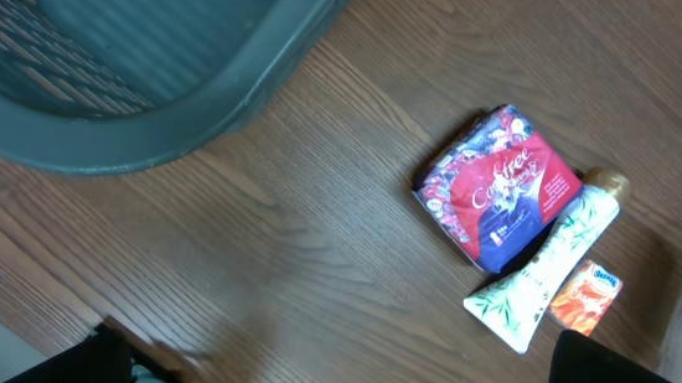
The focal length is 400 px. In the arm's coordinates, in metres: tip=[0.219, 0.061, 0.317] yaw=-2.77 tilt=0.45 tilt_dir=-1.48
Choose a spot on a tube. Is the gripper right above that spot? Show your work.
Tube: at (510, 304)
Spot straight below the gripper: (290, 236)
Gap right in the picture ≈ 0.221 m
Gap up in the picture ≈ -0.066 m
Picture right, in the arm's axes = (cos(yaw), sin(yaw)) = (cos(-2.77), sin(-2.77)) = (-0.932, -0.363)
Picture up, in the arm's axes = (-sin(yaw), cos(yaw)) = (0.363, -0.932)
Move = gap right × picture right + gap up × picture up = 0.221 × (-0.932, -0.363) + (-0.066) × (0.363, -0.932) = (-0.230, -0.019) m
Target = tip + move = (0.219, 0.061) + (-0.230, -0.019) = (-0.011, 0.042) m
Distance to move = √((-0.230)² + (-0.019)²) = 0.231 m
Lined up (within 0.02 m)? 0.231 ≥ 0.02, so no
